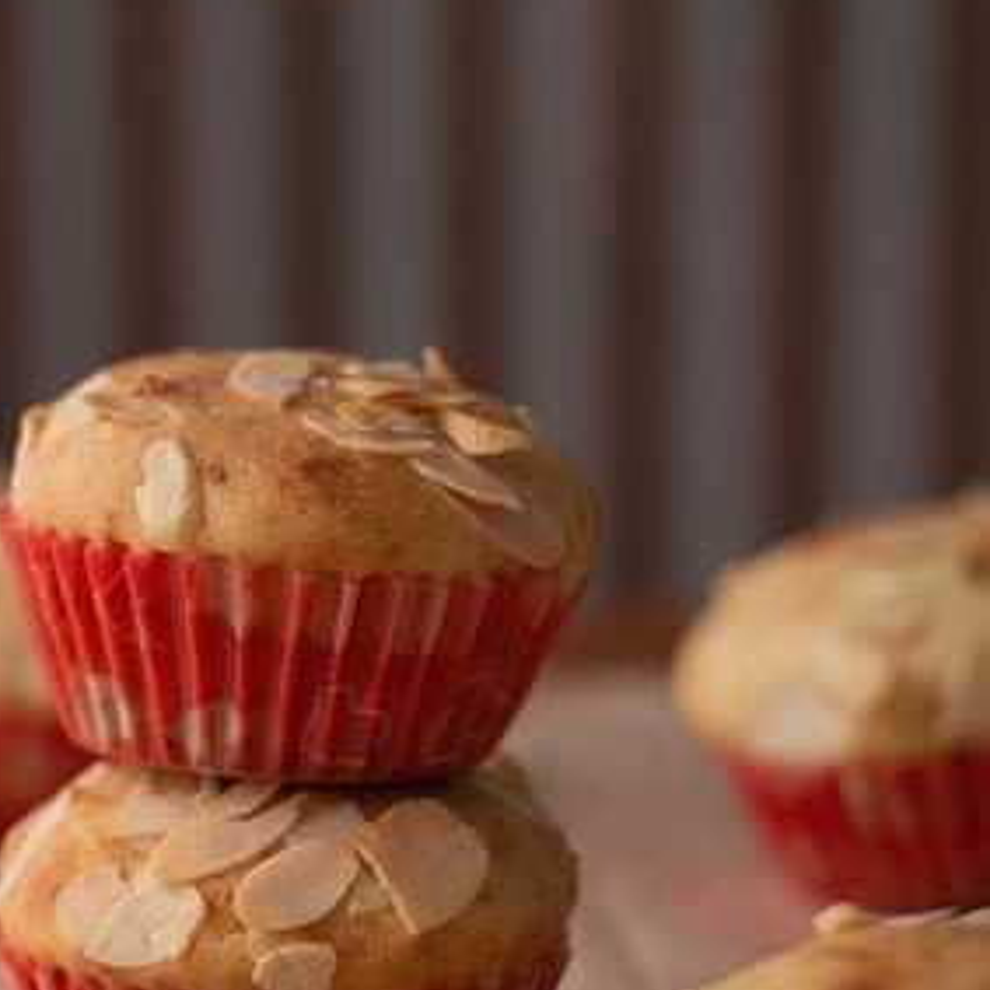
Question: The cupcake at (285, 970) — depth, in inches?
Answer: 23

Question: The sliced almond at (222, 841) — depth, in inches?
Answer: 23

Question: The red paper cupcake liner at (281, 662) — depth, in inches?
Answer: 23

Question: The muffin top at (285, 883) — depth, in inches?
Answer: 23

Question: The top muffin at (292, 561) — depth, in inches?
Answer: 23

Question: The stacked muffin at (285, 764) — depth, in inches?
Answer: 23

